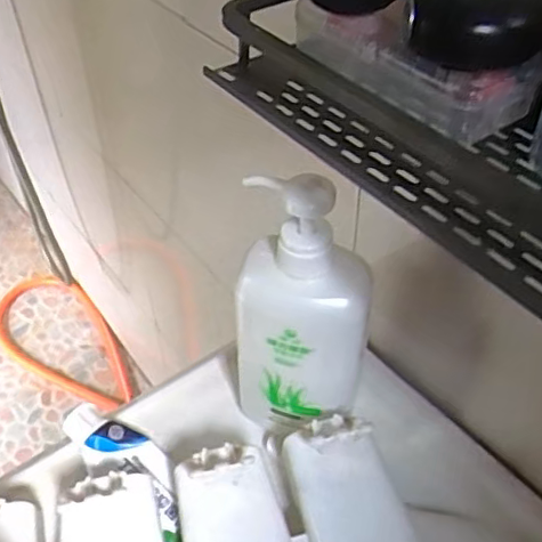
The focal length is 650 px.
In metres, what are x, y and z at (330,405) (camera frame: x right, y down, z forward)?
(0.043, 0.097, 0.472)

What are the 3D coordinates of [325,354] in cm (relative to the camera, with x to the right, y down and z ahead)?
(3.6, 5.5, 43.0)

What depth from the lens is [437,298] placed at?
501 mm

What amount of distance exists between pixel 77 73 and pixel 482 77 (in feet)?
2.729

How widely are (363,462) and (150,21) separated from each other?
0.504 m

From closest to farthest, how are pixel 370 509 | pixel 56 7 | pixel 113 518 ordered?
pixel 113 518
pixel 370 509
pixel 56 7

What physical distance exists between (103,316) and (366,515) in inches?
50.79

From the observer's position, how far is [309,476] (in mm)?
436

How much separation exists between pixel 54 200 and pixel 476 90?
1393mm

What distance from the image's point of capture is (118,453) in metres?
0.492

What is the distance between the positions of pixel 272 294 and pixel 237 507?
0.460 feet

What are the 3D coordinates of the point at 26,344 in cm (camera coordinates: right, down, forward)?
(-61.1, 18.3, 161.8)

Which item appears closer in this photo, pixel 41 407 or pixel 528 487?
pixel 528 487

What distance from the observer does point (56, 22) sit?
3.096 feet

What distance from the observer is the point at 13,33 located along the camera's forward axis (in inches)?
45.95

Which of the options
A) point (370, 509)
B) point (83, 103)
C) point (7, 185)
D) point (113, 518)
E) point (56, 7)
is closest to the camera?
point (113, 518)

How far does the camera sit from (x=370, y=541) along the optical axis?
0.433m

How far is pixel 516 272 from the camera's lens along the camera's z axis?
246 millimetres

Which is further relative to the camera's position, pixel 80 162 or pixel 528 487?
pixel 80 162

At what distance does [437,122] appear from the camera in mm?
298

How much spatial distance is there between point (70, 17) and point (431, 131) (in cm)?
74.6

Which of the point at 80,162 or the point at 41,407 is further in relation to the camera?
the point at 41,407

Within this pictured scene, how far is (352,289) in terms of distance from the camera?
404 millimetres
